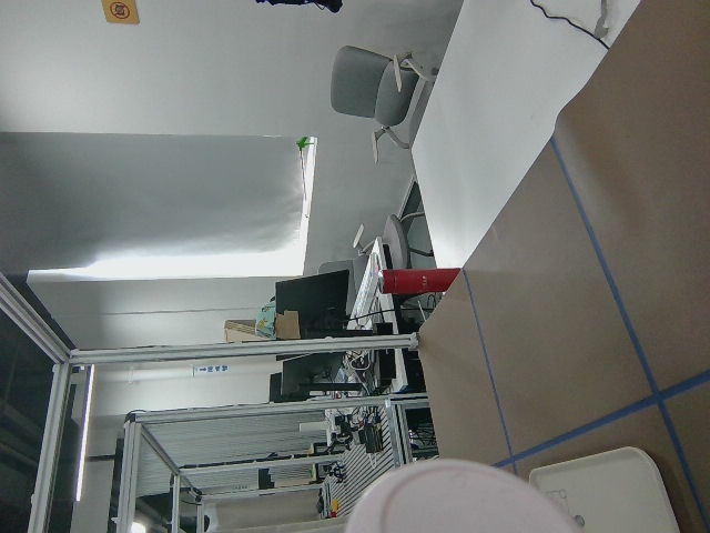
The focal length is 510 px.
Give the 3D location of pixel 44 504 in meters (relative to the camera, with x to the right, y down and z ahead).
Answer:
(-0.684, 0.527, 1.121)

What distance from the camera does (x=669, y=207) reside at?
0.561m

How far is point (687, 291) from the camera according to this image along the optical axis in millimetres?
541

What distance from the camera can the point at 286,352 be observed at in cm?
136.3

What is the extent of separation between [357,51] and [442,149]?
1.239m

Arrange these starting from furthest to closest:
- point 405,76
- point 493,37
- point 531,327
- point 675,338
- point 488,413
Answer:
point 405,76 > point 493,37 > point 488,413 > point 531,327 > point 675,338

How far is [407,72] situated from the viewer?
8.195 feet

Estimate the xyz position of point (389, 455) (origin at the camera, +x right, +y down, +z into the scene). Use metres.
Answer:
(0.125, 0.713, 1.915)

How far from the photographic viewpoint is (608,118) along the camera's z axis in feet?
2.144

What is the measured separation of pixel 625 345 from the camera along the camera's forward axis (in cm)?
63.7

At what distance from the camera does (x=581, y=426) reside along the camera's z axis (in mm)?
728

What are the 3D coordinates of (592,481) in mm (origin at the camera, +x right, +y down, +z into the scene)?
(325, 297, 703)

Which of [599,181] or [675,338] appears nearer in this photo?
[675,338]

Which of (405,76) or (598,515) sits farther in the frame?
(405,76)

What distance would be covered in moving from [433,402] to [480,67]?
850 millimetres

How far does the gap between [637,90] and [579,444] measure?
480 mm

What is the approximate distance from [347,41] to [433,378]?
6.946ft

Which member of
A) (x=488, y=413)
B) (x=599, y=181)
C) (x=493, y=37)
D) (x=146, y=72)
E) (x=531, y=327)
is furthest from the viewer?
(x=146, y=72)

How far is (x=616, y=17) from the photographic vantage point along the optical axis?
78.1cm

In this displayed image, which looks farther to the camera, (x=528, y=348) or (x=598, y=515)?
(x=528, y=348)

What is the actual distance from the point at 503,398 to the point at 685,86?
2.002 feet

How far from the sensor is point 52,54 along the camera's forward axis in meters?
2.656

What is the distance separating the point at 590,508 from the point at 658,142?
49.2 centimetres
